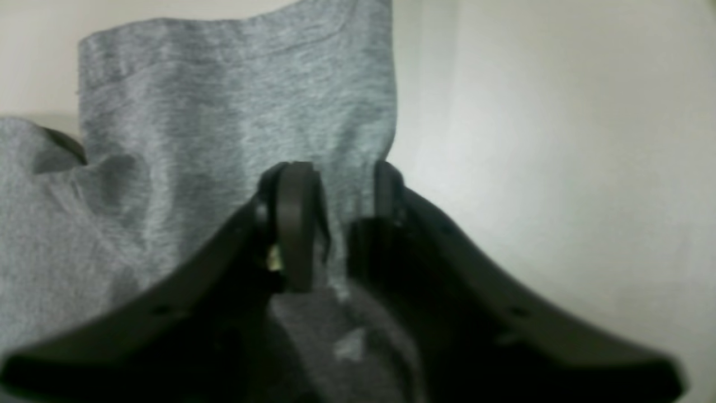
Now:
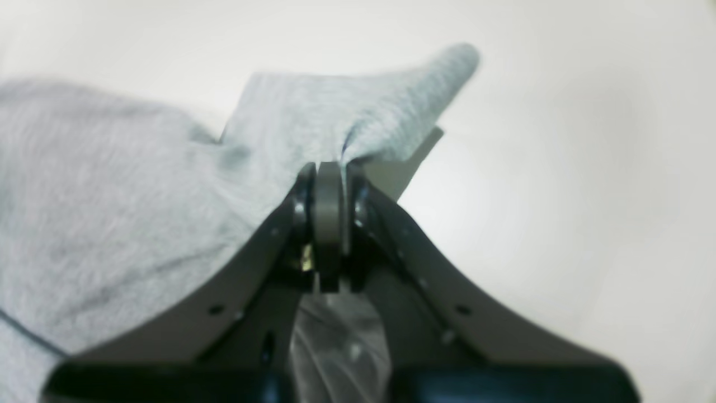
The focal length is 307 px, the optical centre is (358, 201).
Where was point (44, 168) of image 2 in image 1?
out of view
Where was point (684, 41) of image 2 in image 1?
out of view
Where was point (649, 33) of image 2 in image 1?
out of view
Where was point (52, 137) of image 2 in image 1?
out of view
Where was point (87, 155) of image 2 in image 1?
out of view
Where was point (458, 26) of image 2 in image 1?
out of view
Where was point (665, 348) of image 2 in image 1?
out of view
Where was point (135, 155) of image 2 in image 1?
out of view
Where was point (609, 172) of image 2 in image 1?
out of view
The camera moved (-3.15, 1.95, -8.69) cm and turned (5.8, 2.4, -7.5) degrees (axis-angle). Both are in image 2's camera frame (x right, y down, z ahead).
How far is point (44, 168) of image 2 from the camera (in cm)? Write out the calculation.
In image 1: out of view, so can't triangulate
Depth by eye ≈ 22.4 cm
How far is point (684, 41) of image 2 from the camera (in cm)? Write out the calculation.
In image 1: out of view, so can't triangulate
Depth by eye ≈ 16.7 cm
